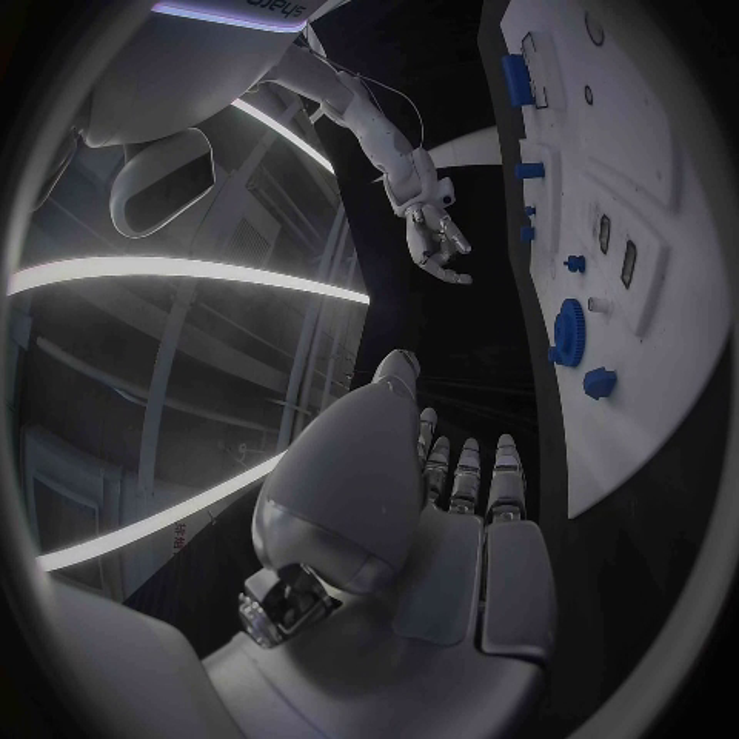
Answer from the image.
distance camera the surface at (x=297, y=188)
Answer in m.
The camera is separated from the surface at (x=297, y=188) by 2.25 meters.

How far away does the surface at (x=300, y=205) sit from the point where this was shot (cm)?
The surface at (x=300, y=205) appears at a camera distance of 233 centimeters.

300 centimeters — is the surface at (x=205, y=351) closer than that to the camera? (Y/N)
Y

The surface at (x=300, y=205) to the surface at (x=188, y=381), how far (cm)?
The distance of the surface at (x=300, y=205) from the surface at (x=188, y=381) is about 217 centimeters.

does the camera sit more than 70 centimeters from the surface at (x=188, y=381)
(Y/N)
Y

